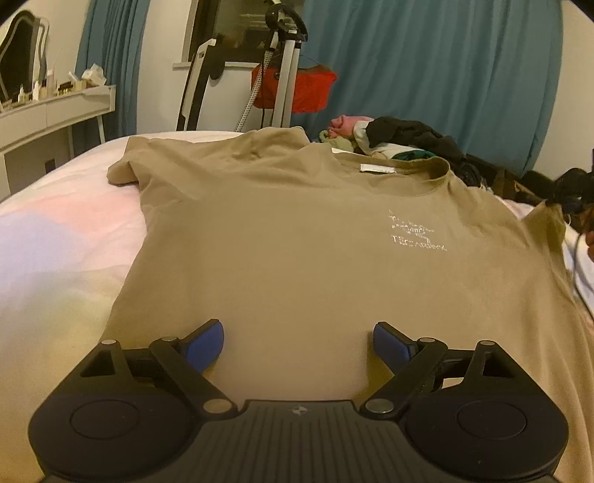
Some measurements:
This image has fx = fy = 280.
- depth of the garment steamer stand at 285,68
Give it in millimeters. Digits only.
= 798
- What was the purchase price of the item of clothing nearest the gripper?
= The price cannot be determined from the photo.
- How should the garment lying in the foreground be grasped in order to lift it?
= Gently, by both shoulders.
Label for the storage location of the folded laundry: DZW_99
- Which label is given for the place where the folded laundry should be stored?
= The label given is DZW_99.
- Is it the case that pixel 524,137 lies farther from the camera than pixel 88,200? Answer yes or no.
= yes
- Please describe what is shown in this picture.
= A tan T-shirt is spread out on a bed in front of a black gripper, with a heap of clothes, blue curtains and a white table with a mirror in the background.
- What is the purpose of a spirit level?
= A spirit level is used to check whether a surface is horizontal or vertical.
